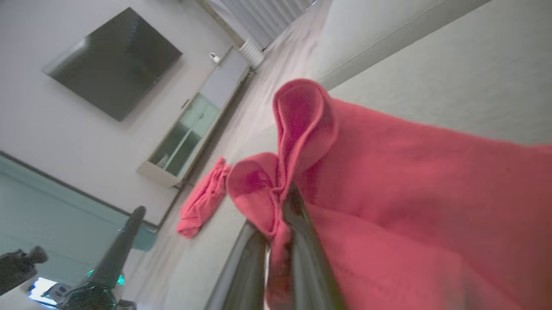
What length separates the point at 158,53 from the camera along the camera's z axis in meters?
2.443

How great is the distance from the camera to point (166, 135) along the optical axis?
2.148 m

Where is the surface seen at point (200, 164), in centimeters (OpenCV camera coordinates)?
(-88.5, -9.4, 248.1)

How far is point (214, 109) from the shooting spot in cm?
248.2

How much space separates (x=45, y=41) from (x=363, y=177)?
3.010 meters

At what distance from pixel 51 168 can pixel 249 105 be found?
1864 mm

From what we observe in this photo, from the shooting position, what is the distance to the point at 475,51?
19.8cm

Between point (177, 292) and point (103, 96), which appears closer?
point (177, 292)

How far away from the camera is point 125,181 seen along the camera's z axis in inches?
81.02

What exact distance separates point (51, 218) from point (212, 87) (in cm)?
200.3

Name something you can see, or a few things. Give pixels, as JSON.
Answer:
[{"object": "garment", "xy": [409, 193]}]

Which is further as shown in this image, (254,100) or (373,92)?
(254,100)

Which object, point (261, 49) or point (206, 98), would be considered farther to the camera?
point (261, 49)

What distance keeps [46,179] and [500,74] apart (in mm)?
2687

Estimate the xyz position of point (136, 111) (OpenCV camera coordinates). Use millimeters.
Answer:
(-1503, -655, 2243)

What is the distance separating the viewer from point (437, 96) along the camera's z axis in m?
0.202

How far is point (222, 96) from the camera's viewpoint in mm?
2580

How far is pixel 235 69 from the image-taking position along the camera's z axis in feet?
9.289
